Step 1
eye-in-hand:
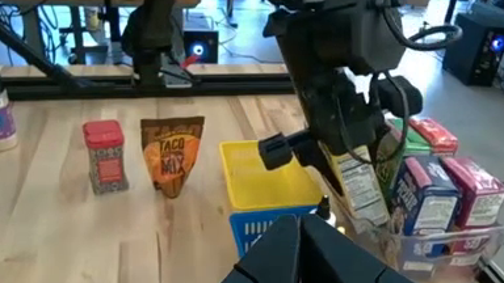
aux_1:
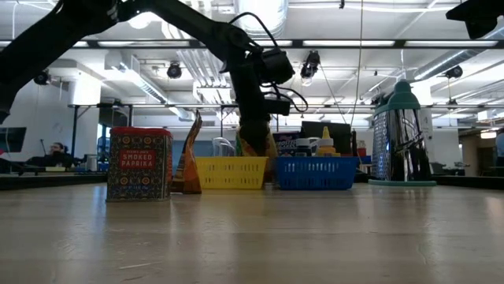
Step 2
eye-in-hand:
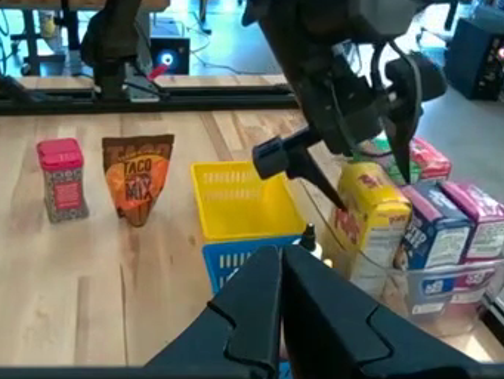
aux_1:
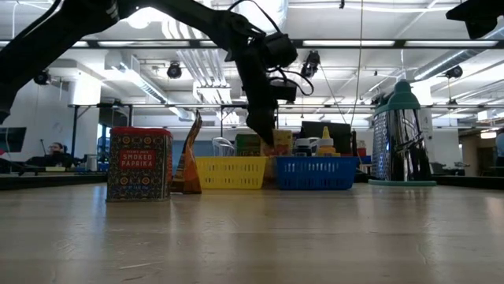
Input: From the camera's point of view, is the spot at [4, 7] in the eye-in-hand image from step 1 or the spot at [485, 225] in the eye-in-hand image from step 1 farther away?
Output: the spot at [4, 7] in the eye-in-hand image from step 1
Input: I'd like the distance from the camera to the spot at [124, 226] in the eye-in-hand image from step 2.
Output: ~0.579 m
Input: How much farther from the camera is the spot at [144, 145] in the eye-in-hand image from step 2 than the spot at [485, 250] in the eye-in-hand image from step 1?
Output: 0.104 m
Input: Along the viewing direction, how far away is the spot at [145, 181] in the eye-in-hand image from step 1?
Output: ~0.614 m
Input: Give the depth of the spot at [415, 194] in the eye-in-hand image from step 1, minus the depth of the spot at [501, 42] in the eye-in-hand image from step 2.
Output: -2.642 m
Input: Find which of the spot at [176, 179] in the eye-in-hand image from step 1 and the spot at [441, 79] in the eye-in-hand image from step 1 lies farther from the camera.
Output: the spot at [441, 79] in the eye-in-hand image from step 1
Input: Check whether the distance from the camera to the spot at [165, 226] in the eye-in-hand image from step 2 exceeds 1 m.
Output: no
